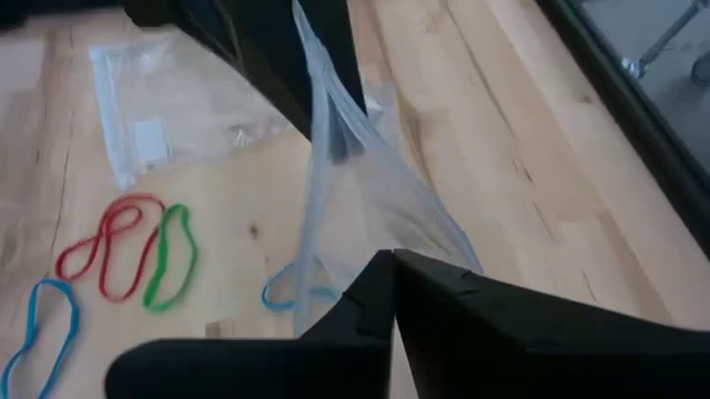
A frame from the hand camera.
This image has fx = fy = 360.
[request] How far back from the lens is the spot at pixel (564,228)?
[reply] 26.8 centimetres.
[request] Check whether the distance from the camera to the spot at pixel (190,293) exceeds 10 centimetres. (Y/N)
[reply] Y.
[request] Distance of the spot at pixel (174,372) relative to the spot at pixel (4,337)?
[reply] 28.5 centimetres.
[request] how far away is the spot at pixel (4,337) from the camera in this shot
[reply] 22.4 centimetres.
